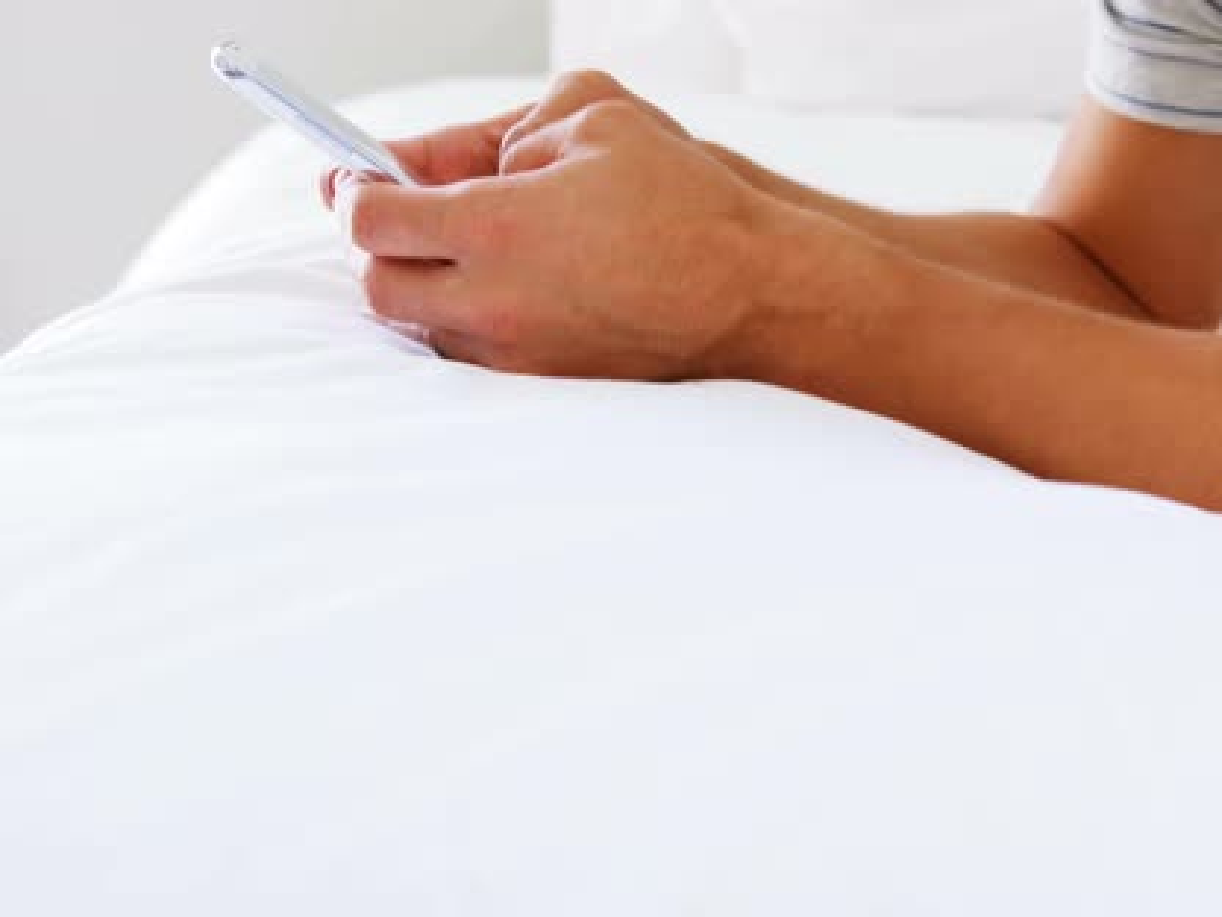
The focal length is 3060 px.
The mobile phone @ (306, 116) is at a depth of 114.3 cm.
